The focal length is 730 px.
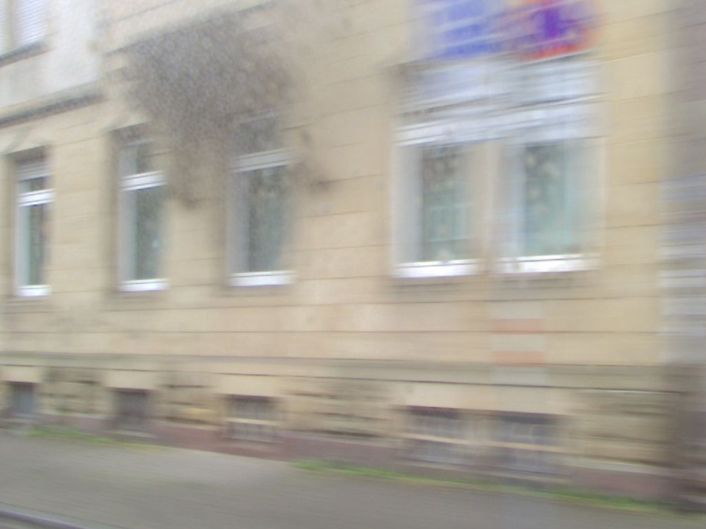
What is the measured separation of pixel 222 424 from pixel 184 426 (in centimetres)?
57

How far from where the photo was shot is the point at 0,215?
11.3 m

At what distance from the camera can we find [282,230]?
29.3 ft

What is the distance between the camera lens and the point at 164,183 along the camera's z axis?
870 centimetres

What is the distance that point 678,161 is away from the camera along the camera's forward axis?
19.0 ft

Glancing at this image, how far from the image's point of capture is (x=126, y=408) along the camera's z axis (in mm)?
9428

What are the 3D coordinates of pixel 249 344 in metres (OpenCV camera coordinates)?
(-1.17, 0.88, 8.24)

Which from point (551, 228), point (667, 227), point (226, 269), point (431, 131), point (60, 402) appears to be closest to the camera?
point (431, 131)

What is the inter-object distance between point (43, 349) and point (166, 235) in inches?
95.7

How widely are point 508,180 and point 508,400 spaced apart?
1993 millimetres

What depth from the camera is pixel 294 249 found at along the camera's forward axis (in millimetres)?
7955

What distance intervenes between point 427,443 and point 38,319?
642cm

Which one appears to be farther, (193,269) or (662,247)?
(193,269)

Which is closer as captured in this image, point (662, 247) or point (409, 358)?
point (662, 247)

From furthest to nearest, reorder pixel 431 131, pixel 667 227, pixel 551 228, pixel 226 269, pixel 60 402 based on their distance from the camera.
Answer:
pixel 60 402
pixel 226 269
pixel 551 228
pixel 667 227
pixel 431 131

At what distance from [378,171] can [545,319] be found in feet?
7.47

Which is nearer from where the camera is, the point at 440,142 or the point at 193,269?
the point at 440,142

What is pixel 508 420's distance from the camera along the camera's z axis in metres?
6.50

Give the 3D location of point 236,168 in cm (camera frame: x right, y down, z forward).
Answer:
(-139, -110, 887)

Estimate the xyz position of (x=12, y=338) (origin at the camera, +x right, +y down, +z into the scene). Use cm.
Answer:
(-502, 107, 1091)

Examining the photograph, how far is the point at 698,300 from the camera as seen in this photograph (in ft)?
18.4

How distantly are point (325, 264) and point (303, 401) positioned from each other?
1405 mm

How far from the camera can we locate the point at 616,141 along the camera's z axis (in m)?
6.09
